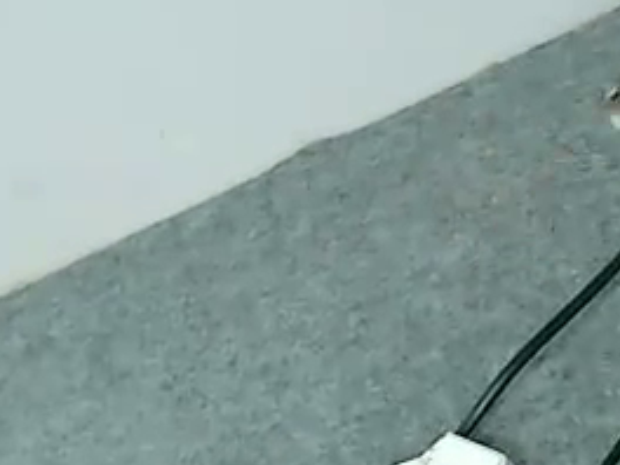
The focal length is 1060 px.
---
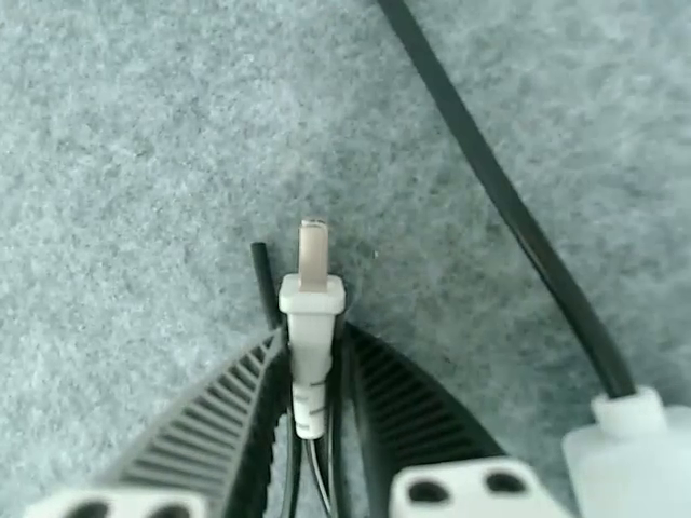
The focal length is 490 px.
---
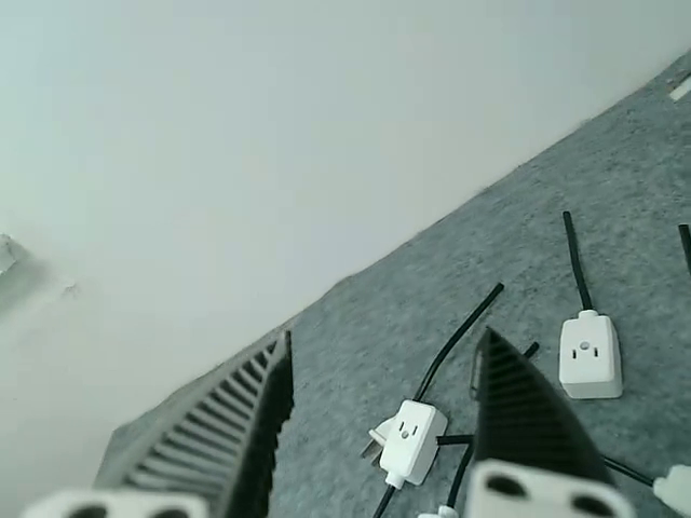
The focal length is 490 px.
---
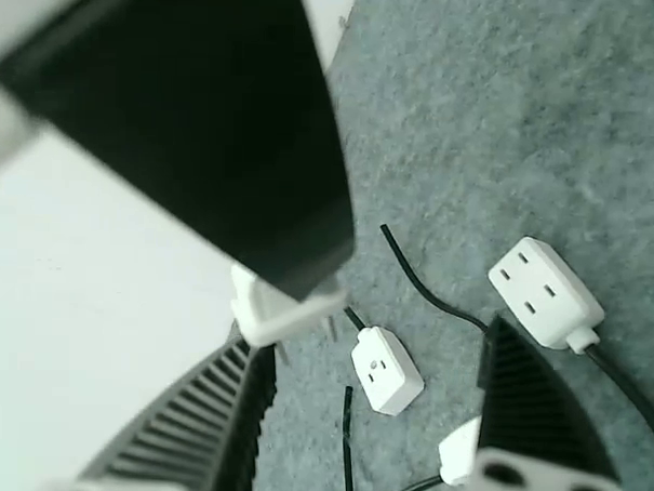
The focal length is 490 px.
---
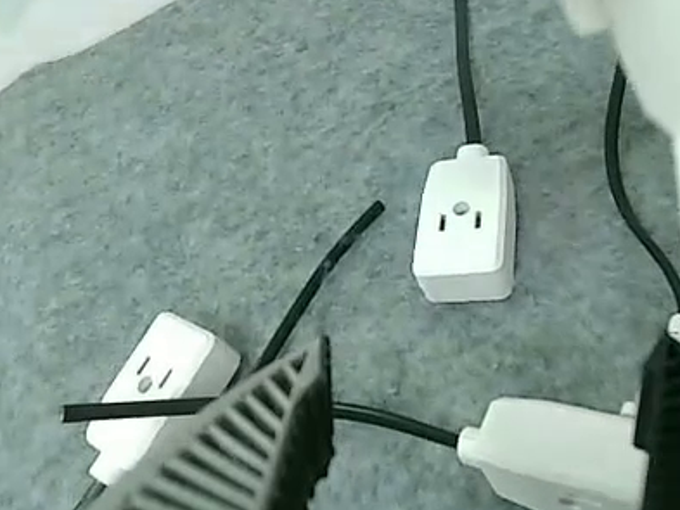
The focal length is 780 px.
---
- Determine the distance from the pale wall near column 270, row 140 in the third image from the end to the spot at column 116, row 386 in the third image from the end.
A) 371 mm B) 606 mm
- A) 371 mm
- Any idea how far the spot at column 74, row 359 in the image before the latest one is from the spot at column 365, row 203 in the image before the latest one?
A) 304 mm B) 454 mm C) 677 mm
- A) 304 mm
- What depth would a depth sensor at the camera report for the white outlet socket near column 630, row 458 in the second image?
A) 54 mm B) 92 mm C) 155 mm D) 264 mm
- B) 92 mm
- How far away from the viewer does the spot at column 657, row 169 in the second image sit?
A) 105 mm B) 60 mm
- A) 105 mm
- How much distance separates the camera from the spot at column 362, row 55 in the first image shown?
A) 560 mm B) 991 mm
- A) 560 mm
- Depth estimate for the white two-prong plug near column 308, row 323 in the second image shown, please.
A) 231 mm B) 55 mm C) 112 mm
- C) 112 mm
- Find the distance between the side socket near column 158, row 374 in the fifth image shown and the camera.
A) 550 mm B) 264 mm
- B) 264 mm
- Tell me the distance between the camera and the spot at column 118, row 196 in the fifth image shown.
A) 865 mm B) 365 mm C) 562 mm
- B) 365 mm
